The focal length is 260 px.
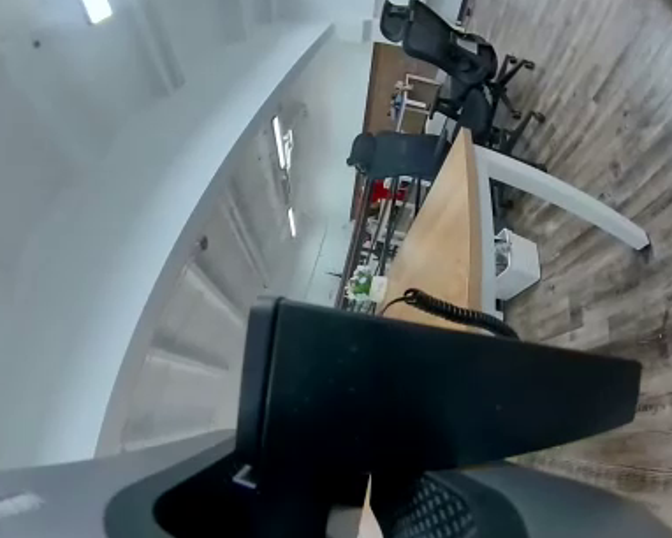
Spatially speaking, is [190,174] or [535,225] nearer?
[535,225]

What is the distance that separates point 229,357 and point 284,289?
2.302m

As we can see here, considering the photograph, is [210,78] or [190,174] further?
[210,78]

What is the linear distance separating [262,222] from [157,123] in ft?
12.837

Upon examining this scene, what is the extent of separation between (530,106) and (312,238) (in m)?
5.083

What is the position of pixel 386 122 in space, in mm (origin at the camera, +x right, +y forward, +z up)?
(1002, 4993, 2907)

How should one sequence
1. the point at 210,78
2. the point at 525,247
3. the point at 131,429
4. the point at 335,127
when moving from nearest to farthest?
the point at 525,247 < the point at 210,78 < the point at 131,429 < the point at 335,127

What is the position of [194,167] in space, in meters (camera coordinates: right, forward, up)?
(-1.132, 1.961, 0.852)

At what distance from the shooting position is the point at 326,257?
6217mm

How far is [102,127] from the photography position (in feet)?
6.156

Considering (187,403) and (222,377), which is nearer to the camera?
(187,403)

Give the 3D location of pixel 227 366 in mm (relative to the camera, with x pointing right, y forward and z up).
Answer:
(-2764, 6137, -2463)

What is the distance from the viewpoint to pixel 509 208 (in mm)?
1599

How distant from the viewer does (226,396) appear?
5828 mm

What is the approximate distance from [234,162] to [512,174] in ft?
6.991

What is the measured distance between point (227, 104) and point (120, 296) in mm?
2101

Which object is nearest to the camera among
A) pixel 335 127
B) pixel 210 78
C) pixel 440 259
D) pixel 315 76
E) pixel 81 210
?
pixel 440 259

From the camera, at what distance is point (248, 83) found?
8.493 feet

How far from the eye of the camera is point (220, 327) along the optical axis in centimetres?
556.2

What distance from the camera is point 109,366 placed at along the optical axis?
1224mm

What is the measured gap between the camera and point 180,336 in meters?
4.137

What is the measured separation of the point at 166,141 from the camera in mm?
2122

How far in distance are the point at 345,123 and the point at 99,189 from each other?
4574 mm
